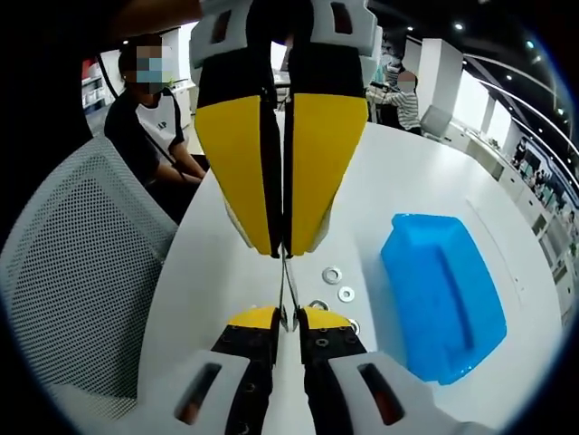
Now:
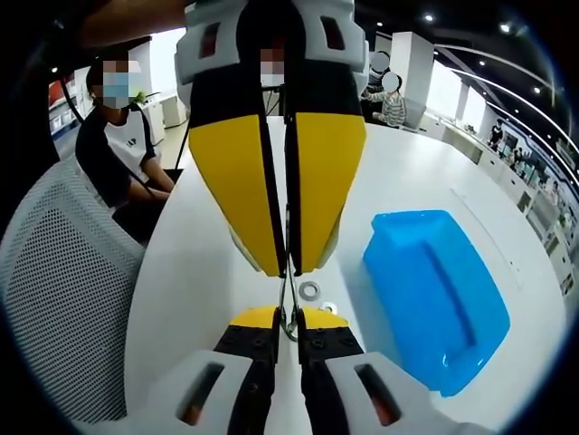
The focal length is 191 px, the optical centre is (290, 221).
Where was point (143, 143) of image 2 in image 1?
[173, 127]
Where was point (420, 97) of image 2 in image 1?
[447, 106]
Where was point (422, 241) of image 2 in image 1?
[436, 245]
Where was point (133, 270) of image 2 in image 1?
[162, 245]
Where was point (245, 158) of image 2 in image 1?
moved
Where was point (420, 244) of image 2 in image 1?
[433, 247]
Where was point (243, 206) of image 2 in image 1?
moved
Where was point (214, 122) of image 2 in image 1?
moved
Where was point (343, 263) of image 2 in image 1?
[363, 255]
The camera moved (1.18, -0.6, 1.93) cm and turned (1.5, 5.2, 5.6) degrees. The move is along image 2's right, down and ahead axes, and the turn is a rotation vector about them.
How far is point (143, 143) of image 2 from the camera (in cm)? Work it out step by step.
Same point in image 1: (173, 127)
Lens distortion: too large to triangulate
Estimated depth ≈ 55.5 cm
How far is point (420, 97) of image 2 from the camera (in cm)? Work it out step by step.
Same point in image 1: (447, 106)
Lens distortion: too large to triangulate
Estimated depth ≈ 277.7 cm
